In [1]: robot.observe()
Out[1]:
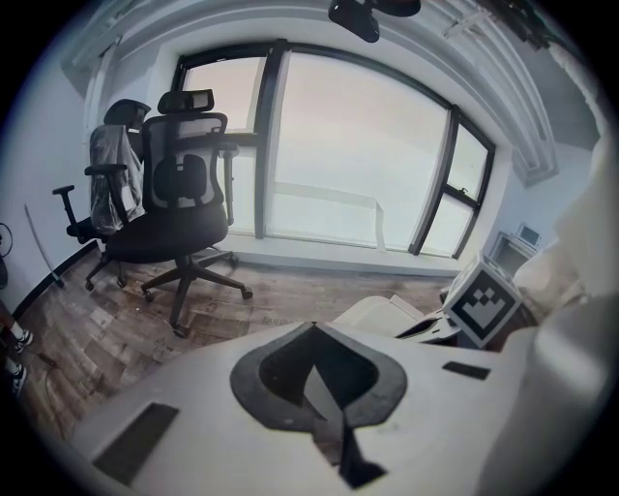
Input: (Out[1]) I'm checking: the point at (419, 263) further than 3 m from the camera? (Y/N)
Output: N
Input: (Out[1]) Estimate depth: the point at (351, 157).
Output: approx. 1.073 m
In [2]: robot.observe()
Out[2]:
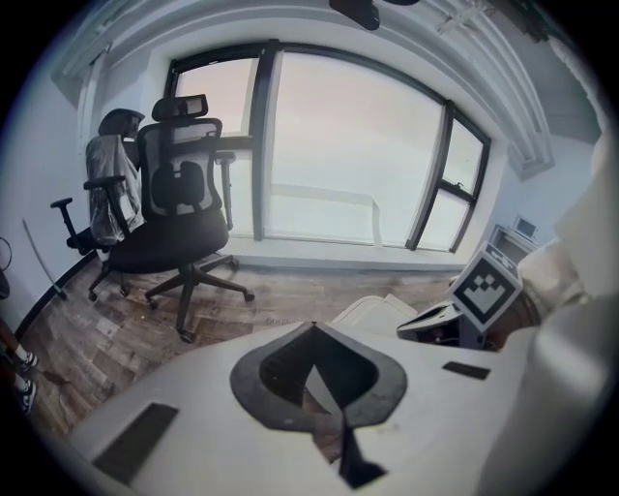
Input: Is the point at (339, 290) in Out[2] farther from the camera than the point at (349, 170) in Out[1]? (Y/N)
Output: N
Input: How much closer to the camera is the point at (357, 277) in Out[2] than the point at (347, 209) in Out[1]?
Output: 0.176 m
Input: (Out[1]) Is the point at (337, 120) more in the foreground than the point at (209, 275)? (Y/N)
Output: N
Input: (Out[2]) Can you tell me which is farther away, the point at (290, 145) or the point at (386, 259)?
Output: the point at (386, 259)
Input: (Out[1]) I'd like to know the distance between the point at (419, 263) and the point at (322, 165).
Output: approx. 1.330 m
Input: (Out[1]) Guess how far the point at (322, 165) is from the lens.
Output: approx. 1.098 m
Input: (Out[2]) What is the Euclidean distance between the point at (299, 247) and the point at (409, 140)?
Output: approx. 1.430 m
